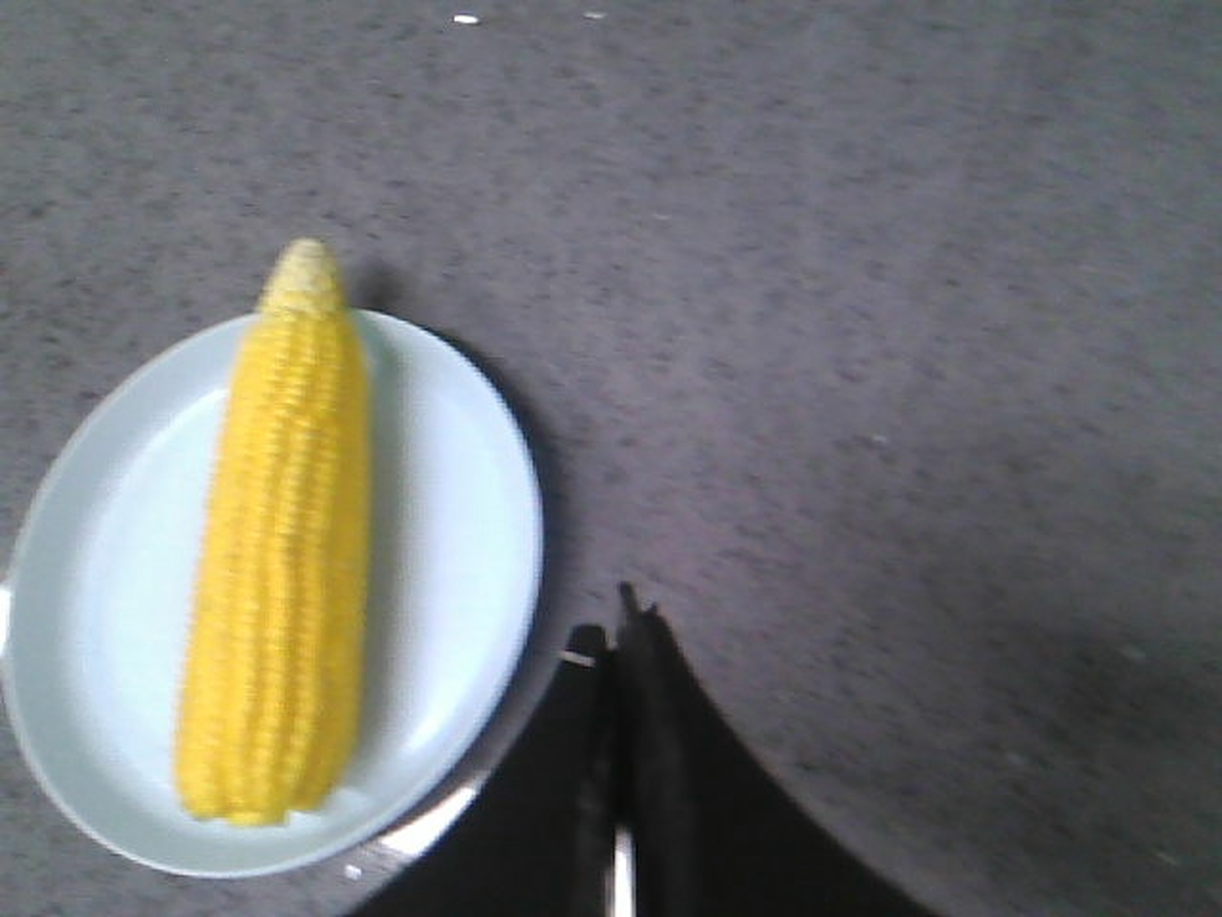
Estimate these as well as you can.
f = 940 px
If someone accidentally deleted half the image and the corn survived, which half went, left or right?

right

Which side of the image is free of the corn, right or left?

right

